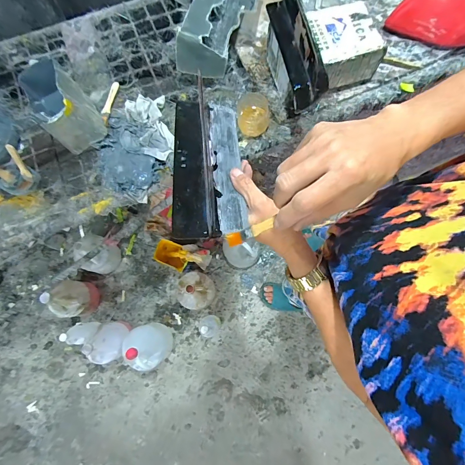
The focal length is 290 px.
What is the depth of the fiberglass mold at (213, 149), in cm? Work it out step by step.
Edges: (199, 75), (199, 241)
Actual span ~ 22.9 cm
Span in pixels = 241 - 75 = 166 px
Distance = focal length * actual span / span in pixels = 290 * 22.9 / 166 = 40.0 cm
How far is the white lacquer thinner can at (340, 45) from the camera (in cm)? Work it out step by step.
Edges: (337, 5), (362, 82)
Actual span ~ 20.4 cm
Span in pixels = sqrt((362 - 337)**2 + (82 - 5)**2) = 81 px
Distance = focal length * actual span / span in pixels = 290 * 20.4 / 81 = 73.0 cm
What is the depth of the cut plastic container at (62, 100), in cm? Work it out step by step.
Edges: (27, 67), (92, 145)
Actual span ~ 24.8 cm
Span in pixels = sqrt((92 - 27)**2 + (145 - 67)**2) = 102 px
Distance = focal length * actual span / span in pixels = 290 * 24.8 / 102 = 70.5 cm
